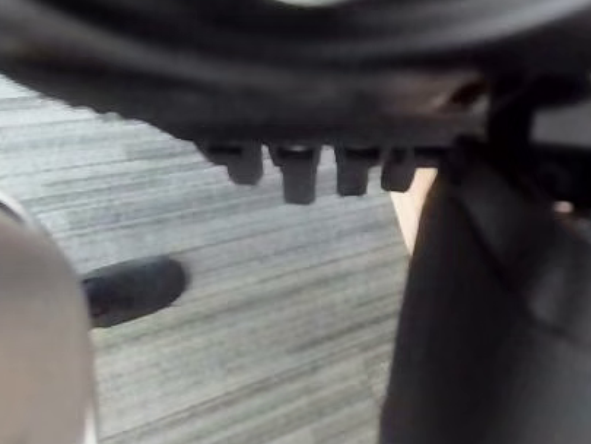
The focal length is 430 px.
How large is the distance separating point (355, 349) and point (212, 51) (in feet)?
1.933

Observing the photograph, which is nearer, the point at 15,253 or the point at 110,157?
the point at 15,253

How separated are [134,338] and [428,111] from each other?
21.31 inches

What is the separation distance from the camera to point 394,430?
0.067 meters

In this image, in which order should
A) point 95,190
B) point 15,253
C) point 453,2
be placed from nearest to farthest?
point 453,2
point 15,253
point 95,190

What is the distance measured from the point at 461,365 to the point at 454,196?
22 mm

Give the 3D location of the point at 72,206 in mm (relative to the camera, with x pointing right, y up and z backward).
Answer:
(-262, 18, -547)

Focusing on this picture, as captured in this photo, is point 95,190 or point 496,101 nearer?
point 496,101

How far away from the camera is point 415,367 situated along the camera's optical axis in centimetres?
6.2

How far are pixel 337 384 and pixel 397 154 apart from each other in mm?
546

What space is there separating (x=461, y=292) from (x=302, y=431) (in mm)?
569

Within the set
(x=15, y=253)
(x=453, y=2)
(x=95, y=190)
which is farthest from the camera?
(x=95, y=190)

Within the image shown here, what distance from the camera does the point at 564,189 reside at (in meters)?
0.053

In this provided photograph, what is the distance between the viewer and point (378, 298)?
2.033ft

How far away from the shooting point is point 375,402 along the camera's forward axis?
592 mm

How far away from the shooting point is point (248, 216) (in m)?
0.596

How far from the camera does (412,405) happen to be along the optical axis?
0.062 meters

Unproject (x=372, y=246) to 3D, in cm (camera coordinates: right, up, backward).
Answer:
(11.6, -3.8, -63.3)

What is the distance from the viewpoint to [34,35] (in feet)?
0.171

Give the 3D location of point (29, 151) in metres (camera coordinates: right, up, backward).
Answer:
(-0.311, 0.084, -0.547)

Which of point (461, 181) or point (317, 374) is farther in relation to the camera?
point (317, 374)

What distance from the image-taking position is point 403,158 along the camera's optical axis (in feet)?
0.303
